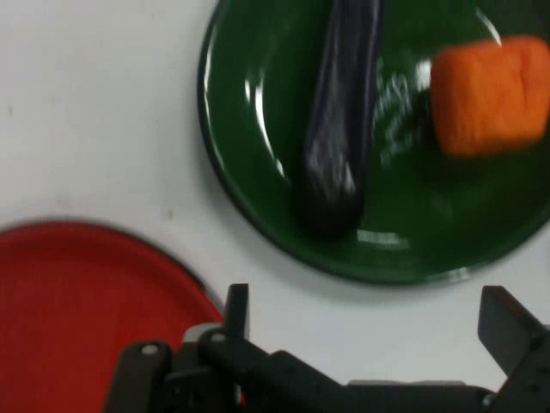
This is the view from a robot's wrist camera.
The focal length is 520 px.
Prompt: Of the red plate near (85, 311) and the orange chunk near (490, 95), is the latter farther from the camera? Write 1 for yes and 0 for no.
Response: 0

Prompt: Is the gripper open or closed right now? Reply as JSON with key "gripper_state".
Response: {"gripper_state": "open"}

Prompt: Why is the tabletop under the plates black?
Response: The tabletop isn't black, it's white.

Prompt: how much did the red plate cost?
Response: Can't tell the red plate's price from a photo.

